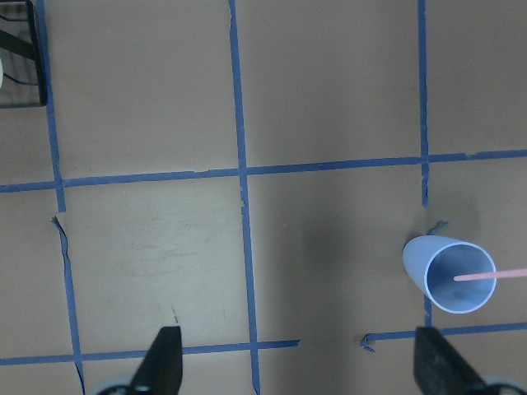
To center on the cup at (449, 262), the arm must translate right.
